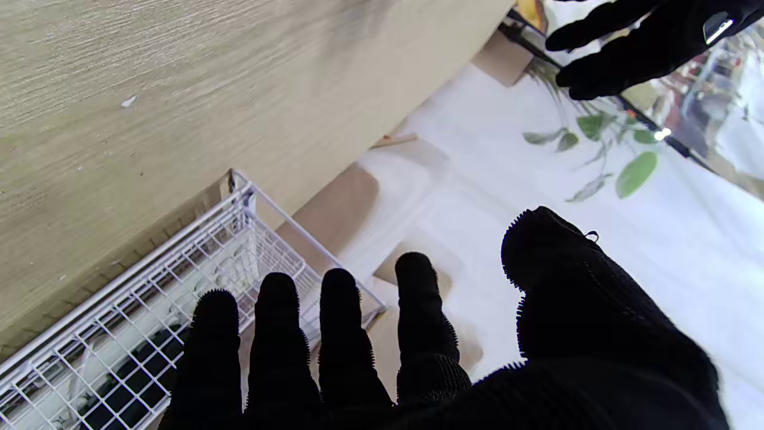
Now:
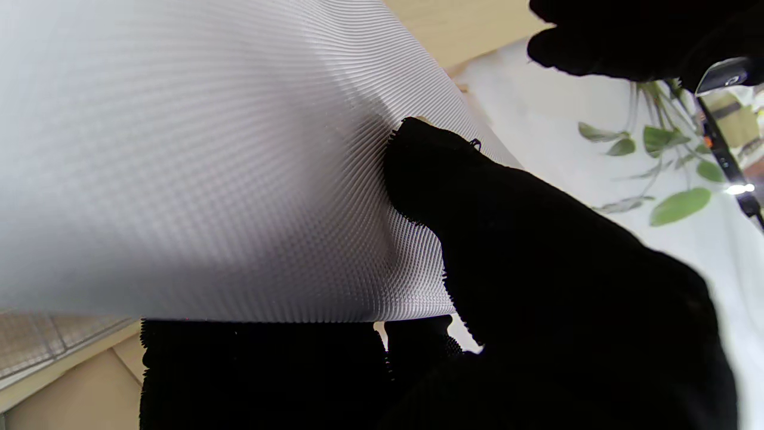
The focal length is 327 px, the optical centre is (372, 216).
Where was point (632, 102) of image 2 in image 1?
[556, 102]
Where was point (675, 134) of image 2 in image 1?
[603, 116]
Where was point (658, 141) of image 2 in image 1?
[593, 126]
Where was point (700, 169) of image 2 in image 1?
[636, 137]
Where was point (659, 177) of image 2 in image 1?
[608, 155]
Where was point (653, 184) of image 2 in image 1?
[606, 162]
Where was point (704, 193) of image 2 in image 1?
[650, 155]
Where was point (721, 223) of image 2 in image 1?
[676, 175]
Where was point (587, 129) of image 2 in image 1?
[531, 136]
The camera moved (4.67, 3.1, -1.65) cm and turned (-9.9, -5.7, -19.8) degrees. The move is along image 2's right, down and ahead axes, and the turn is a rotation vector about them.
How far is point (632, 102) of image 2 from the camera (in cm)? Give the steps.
Same point in image 1: (556, 102)
Lens distortion: small
Corrected for the turn = (556, 102) rotated by (9.9, 5.7, 19.8) degrees = (658, 112)
Shift in x = 658 − 632 = 26 px
Pixels from centre = 658 − 372 = 286 px
Depth = (focal length × move right − pixels from centre × move ahead) ÷ shift = (327 × 4.67 − 286 × (-1.65)) ÷ 26 = (1527.09 − (-471.9)) ÷ 26 = 1998.99 ÷ 26 = 76.9 cm
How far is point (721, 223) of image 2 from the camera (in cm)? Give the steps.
Same point in image 1: (676, 175)
Lens distortion: too large to triangulate
Depth ≈ 80.1 cm
